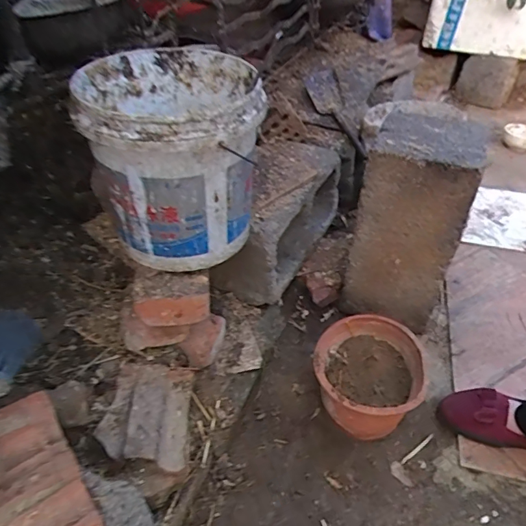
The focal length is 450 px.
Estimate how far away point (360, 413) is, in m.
0.701
